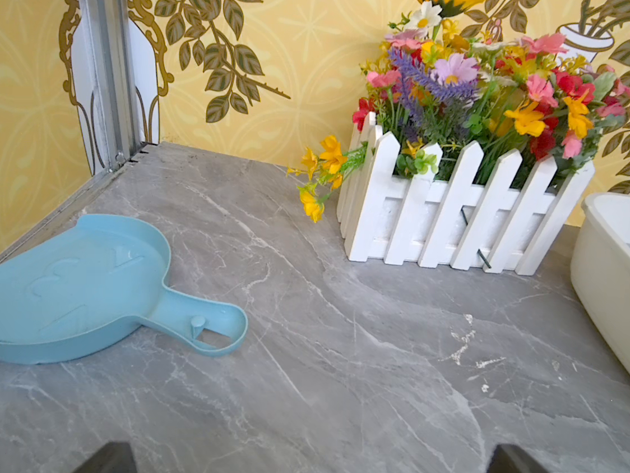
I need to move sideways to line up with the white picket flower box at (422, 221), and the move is 11.0 centimetres to the right.
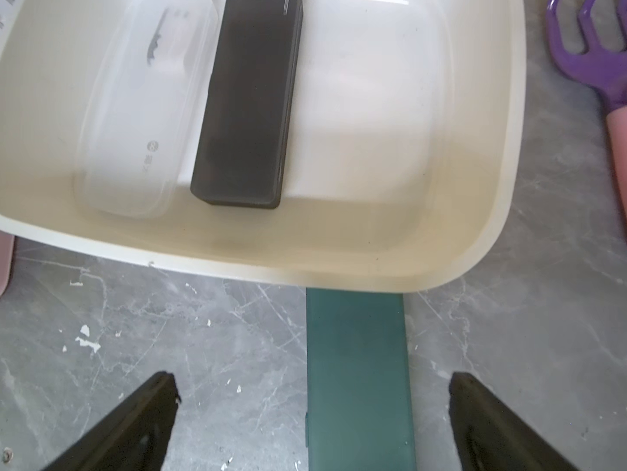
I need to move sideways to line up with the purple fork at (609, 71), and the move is 24.8 centimetres to the right.
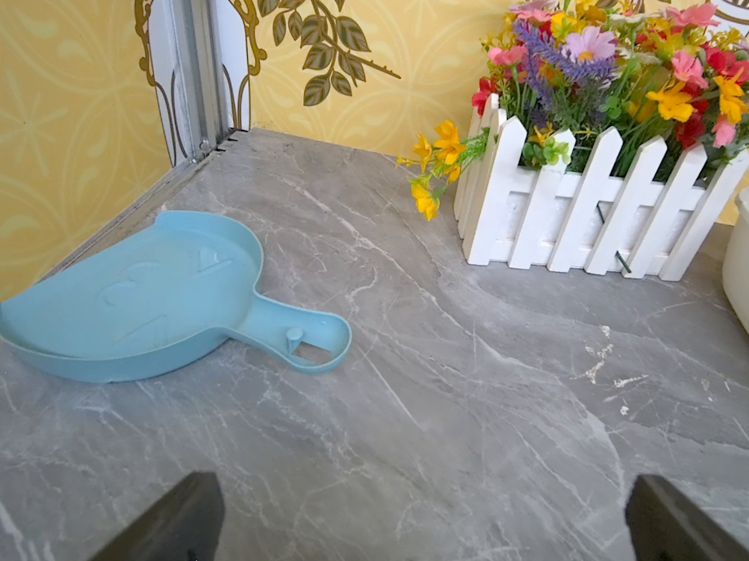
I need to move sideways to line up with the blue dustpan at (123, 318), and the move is 17.9 centimetres to the left.
